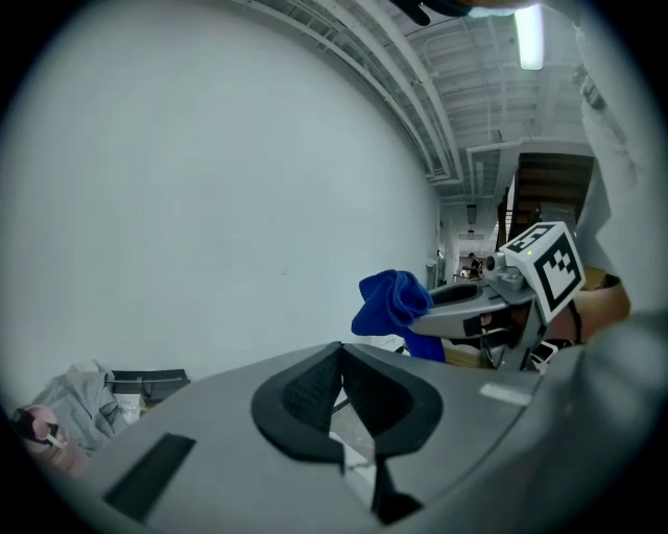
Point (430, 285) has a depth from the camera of two hundred twenty centimetres.
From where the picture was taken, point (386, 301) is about fifteen centimetres away.
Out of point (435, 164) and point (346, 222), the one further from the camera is point (435, 164).
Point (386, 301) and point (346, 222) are seventy-nine centimetres apart.
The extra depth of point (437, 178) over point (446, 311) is one hundred ninety-three centimetres.
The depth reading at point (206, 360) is forty-two centimetres.
